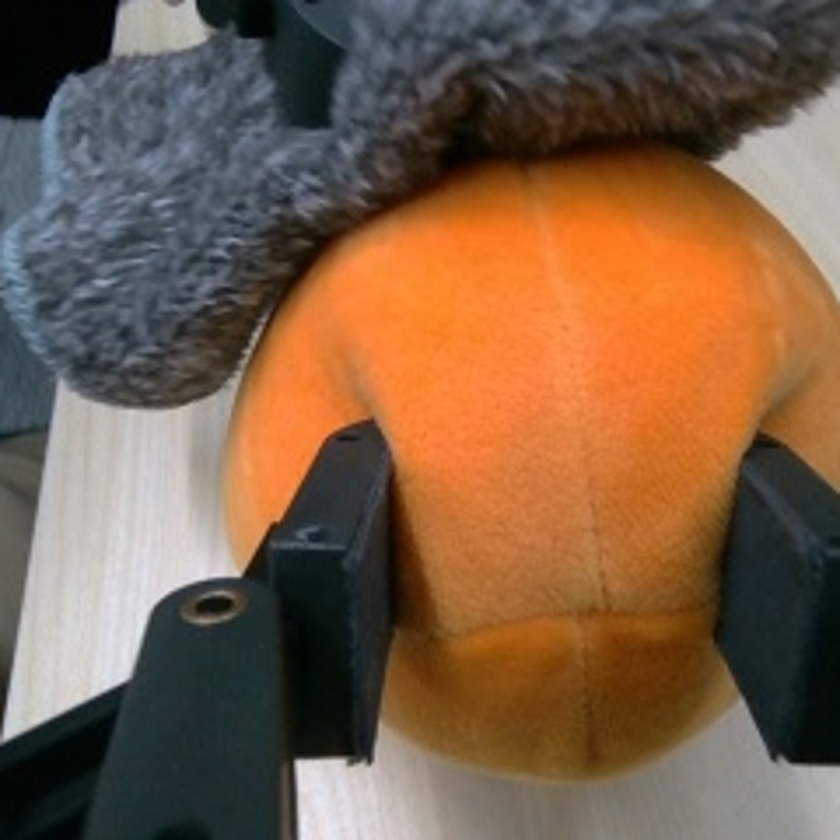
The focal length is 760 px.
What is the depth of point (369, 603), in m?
0.076
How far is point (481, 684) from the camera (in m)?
0.090
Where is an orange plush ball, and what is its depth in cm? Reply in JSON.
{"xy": [554, 421], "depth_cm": 8.4}
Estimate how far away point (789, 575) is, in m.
0.074
